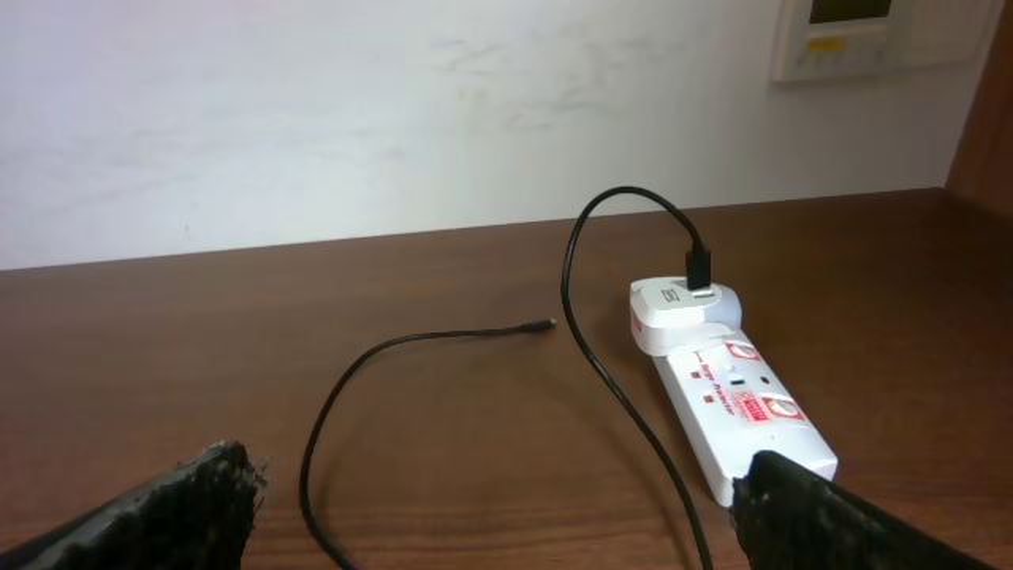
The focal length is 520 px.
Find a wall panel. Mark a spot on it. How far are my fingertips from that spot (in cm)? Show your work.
Where the fingertips would meet: pixel (500, 471), depth ~ 9.5 cm
Wall panel: pixel (857, 32), depth ~ 53.2 cm
Ahead = object depth - fingertip depth = 53.2 - 9.5 = 43.7 cm
Right of the fingertips ~ 37.2 cm
Down from the fingertips ~ -29.7 cm
Total distance = sqrt(ahead**2 + right**2 + down**2) = sqrt(43.7**2 + 37.2**2 + (-29.7)**2) = 64.6 cm
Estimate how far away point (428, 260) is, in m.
0.57
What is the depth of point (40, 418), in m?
0.39
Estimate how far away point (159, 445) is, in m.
0.35
